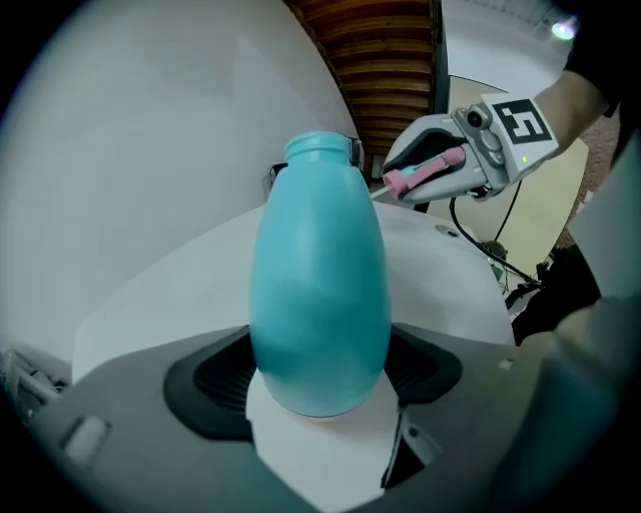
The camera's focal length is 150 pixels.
- Say which is nearer to the lens: the spot at column 447, row 227 or the spot at column 215, row 208.
= spot at column 447, row 227
- Where in the image can you see the bottle?
= column 322, row 290
